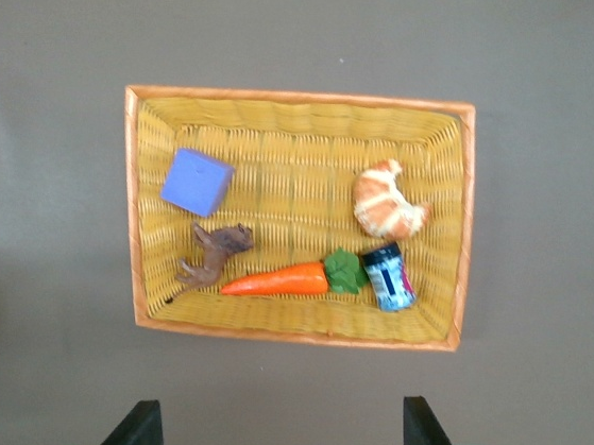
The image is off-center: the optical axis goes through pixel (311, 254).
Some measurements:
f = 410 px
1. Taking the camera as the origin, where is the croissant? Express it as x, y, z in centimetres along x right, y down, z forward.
(8.8, -4.5, 48.5)
